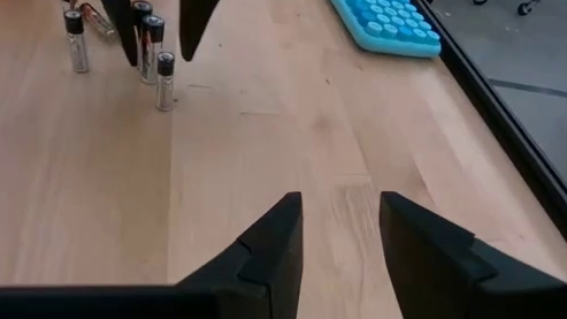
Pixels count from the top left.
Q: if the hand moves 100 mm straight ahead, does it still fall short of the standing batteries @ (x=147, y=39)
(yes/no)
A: Yes.
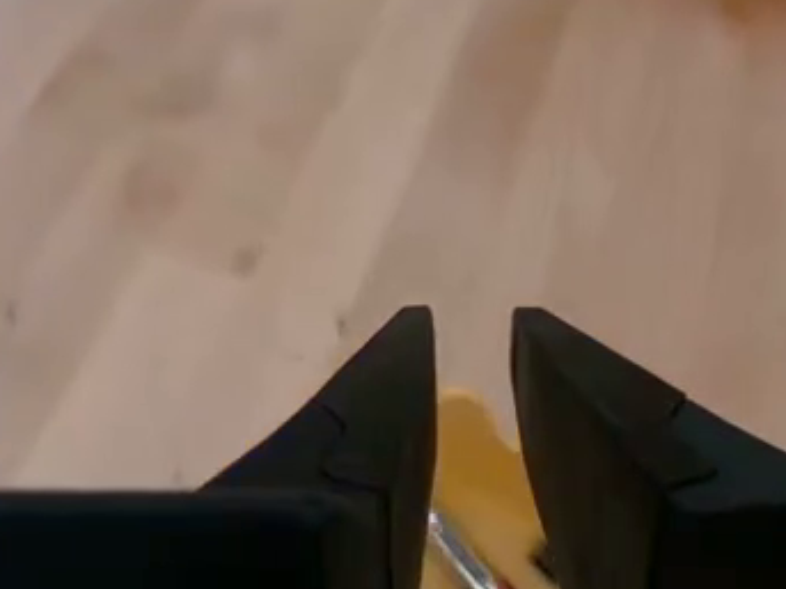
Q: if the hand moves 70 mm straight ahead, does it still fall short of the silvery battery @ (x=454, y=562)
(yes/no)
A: Yes.
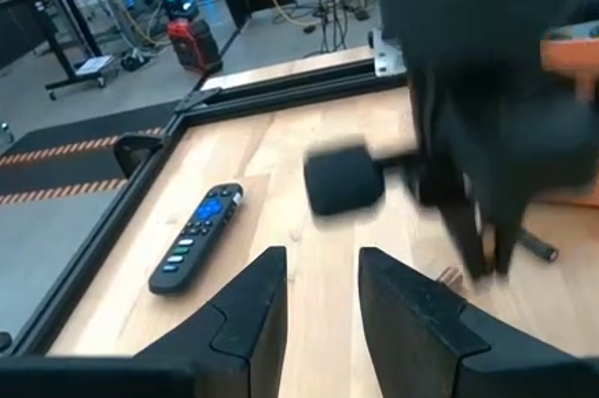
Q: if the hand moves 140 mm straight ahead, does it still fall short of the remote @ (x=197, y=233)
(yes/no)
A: Yes.
